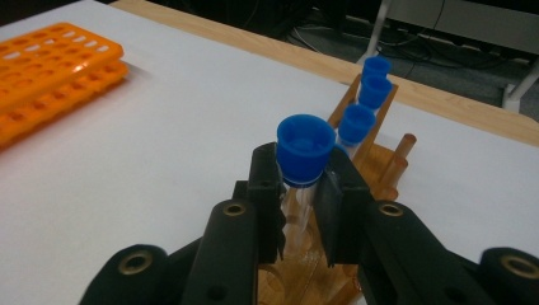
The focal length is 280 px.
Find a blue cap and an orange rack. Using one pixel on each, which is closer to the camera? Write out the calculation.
Blue cap: pixel (305, 134), depth ~ 8.7 cm
Orange rack: pixel (60, 64), depth ~ 30.7 cm
Comparison: 8.7 < 30.7
Closer: blue cap
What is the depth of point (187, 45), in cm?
44.1
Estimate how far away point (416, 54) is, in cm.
172.3
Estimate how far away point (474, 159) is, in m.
0.292
